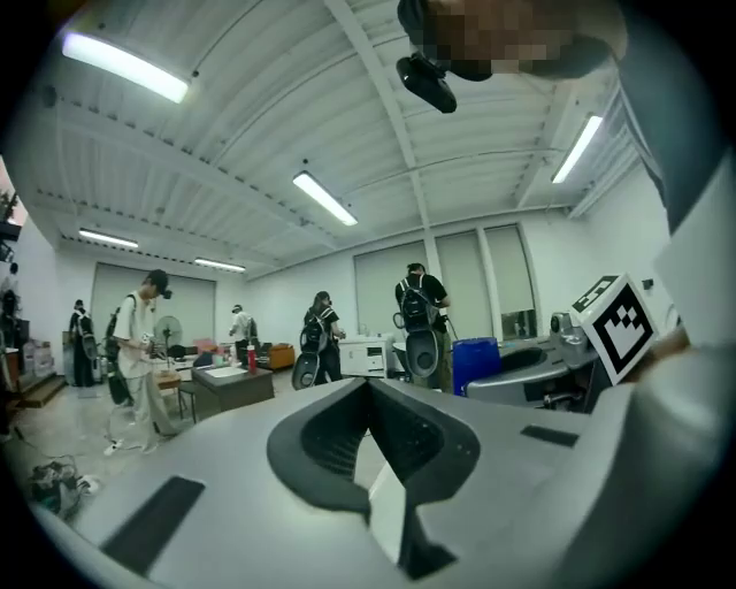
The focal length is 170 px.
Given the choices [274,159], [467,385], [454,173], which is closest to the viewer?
[467,385]

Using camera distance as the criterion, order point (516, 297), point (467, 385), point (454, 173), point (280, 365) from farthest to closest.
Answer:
point (280, 365) → point (516, 297) → point (454, 173) → point (467, 385)

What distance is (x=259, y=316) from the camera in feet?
16.415

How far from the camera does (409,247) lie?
354.2 centimetres

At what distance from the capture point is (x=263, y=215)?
8.423 ft

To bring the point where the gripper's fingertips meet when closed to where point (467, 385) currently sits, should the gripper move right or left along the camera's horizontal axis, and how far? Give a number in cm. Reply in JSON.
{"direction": "right", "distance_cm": 9.4}

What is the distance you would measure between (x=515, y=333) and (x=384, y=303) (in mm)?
2644

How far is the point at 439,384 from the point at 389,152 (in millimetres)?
2748

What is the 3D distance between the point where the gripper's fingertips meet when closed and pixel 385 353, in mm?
2993

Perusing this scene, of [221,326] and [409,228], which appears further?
[221,326]

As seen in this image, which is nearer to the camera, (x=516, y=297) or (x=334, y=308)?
(x=516, y=297)

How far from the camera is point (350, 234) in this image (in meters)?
3.692

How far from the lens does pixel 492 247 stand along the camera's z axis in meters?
2.882

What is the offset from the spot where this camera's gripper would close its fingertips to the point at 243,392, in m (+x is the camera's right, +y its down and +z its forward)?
(-0.929, 0.685, 0.921)

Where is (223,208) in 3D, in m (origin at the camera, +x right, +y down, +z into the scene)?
(-2.266, -1.350, 2.125)

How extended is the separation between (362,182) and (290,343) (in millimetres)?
4166

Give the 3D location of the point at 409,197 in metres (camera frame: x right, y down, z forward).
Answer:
(0.697, -1.575, 2.572)

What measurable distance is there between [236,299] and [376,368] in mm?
5243

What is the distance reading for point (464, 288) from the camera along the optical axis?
3.057m

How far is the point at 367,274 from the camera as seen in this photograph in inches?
151.76

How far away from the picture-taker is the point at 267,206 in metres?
2.133

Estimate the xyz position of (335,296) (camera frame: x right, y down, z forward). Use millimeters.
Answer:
(-744, 53, 4015)

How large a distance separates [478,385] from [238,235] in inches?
163.44

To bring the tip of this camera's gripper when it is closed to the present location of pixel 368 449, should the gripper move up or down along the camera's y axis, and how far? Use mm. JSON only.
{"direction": "down", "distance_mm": 1342}

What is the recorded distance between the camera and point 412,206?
2827mm

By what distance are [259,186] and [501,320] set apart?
4464 mm

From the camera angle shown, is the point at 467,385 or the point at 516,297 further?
the point at 516,297
